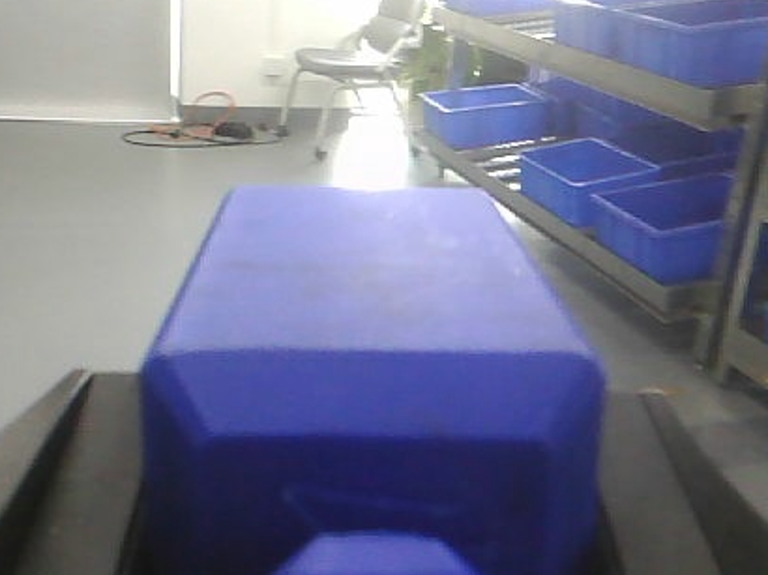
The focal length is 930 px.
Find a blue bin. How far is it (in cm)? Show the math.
Pixel: (553, 165)
Opposite edges: (521, 182), (645, 182)
Apparent span = 645 - 521 = 124 px
True span ~ 39.3 cm
Depth = focal length * true span / apparent span = 930 * 39.3 / 124 = 294.8 cm
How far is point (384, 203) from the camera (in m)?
0.126
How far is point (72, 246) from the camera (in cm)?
294.1
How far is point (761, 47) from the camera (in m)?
2.285
